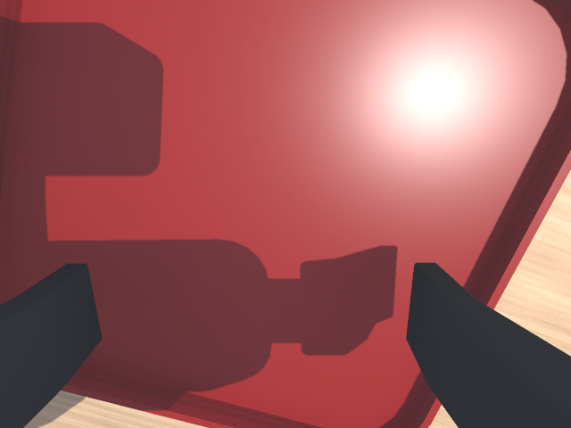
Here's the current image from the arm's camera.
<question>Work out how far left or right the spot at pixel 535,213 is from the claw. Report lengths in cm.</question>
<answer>right: 7 cm</answer>
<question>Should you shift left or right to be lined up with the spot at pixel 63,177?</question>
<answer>left</answer>
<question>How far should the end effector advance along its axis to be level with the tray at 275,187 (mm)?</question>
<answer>13 mm</answer>
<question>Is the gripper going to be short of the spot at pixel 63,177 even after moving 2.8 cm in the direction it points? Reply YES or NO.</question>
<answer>NO</answer>
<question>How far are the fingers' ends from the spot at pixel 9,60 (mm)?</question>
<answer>79 mm</answer>
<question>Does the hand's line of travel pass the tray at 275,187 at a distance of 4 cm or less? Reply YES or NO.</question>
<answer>YES</answer>
